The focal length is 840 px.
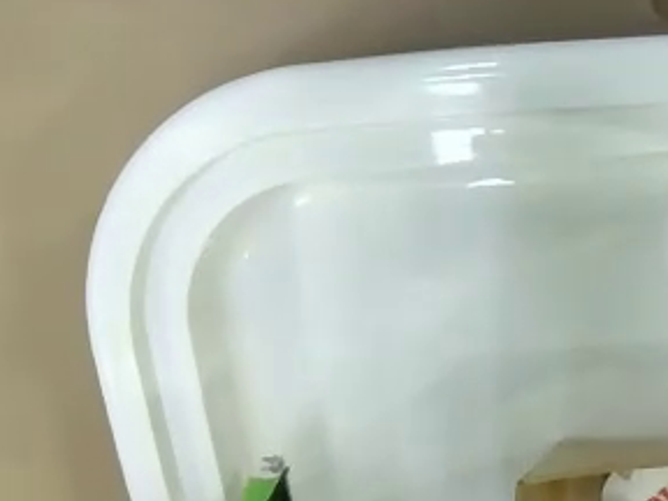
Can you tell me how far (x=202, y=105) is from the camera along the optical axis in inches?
5.30

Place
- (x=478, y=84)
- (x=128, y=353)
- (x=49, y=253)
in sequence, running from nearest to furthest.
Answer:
(x=478, y=84), (x=128, y=353), (x=49, y=253)

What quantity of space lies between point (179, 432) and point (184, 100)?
0.064 m

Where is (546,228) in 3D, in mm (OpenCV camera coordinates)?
(38, -4, 148)

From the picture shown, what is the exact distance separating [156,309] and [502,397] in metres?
0.067

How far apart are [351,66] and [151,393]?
68 millimetres

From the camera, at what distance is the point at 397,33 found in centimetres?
15.2

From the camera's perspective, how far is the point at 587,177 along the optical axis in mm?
147

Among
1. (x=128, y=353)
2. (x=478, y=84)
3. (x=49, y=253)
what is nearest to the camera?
(x=478, y=84)

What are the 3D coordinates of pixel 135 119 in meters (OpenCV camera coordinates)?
(-0.041, -0.026, 0.167)

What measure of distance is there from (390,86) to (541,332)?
0.183 feet

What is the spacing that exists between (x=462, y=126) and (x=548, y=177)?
28 mm

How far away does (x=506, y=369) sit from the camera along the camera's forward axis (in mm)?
155

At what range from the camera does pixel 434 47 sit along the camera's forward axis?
0.496 feet

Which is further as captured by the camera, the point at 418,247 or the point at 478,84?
the point at 418,247

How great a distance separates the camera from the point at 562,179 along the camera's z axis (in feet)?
0.485

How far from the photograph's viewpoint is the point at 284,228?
0.512ft

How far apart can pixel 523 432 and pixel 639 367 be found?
2.6cm

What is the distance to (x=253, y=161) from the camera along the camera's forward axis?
0.137 m

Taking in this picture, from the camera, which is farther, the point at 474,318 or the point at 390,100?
the point at 474,318

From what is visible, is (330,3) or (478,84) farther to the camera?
(330,3)

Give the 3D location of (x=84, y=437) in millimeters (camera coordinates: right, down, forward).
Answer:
(-59, 43, 188)

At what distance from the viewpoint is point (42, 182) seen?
0.175 m
